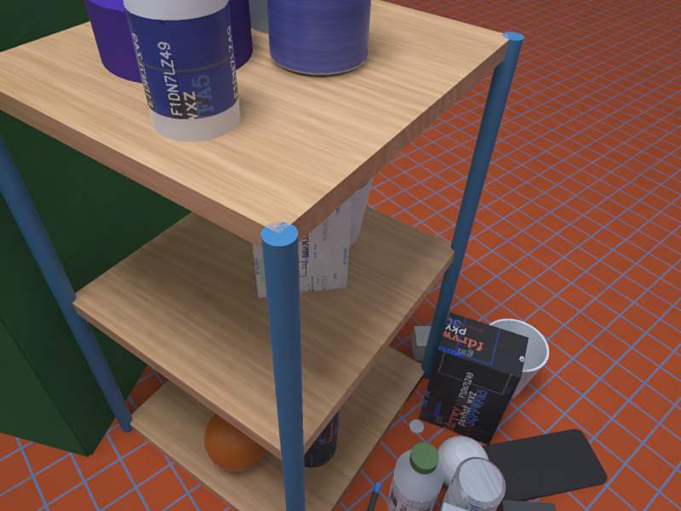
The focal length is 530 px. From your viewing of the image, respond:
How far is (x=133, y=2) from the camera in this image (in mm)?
269

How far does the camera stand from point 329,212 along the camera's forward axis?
0.300 metres

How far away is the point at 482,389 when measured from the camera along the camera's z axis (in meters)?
0.655

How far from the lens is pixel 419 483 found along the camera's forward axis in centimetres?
58.0

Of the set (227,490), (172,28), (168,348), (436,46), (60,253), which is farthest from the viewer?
(227,490)

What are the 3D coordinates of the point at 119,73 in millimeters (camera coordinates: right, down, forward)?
(-154, -127, 373)

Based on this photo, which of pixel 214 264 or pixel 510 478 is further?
pixel 510 478

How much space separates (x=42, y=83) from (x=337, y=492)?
1.778 ft

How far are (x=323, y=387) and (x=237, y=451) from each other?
21.2 centimetres

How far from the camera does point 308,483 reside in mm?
666

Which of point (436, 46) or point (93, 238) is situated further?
point (93, 238)

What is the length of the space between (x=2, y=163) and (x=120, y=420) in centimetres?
40.0

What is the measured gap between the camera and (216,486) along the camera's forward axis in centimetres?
65.9

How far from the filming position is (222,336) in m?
0.520

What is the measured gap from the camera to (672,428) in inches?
29.77

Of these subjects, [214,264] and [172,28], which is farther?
[214,264]

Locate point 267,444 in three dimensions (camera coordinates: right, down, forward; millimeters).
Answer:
(-61, 159, 449)

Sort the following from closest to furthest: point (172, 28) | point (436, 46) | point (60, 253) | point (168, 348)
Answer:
point (172, 28) → point (436, 46) → point (168, 348) → point (60, 253)

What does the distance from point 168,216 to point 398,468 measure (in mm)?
466

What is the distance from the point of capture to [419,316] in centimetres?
88.8

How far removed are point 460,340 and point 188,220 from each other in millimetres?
360

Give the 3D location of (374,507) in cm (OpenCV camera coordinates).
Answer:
(4.1, 31.0, 65.9)

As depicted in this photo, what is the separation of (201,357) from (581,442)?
1.758ft
